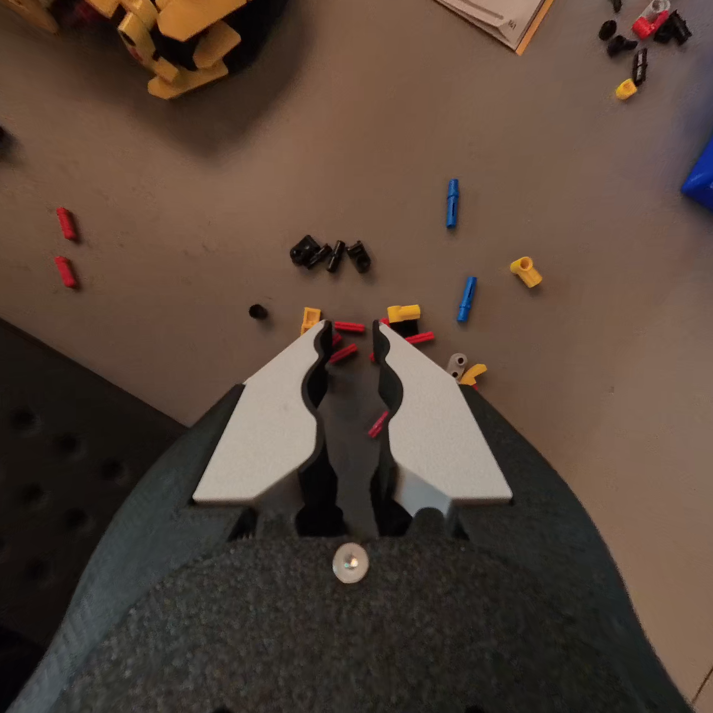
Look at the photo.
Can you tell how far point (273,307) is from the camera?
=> Approx. 6.1 inches.
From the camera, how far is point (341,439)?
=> Approx. 6.2 inches.
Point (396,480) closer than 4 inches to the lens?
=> Yep.
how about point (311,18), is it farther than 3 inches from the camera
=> Yep.
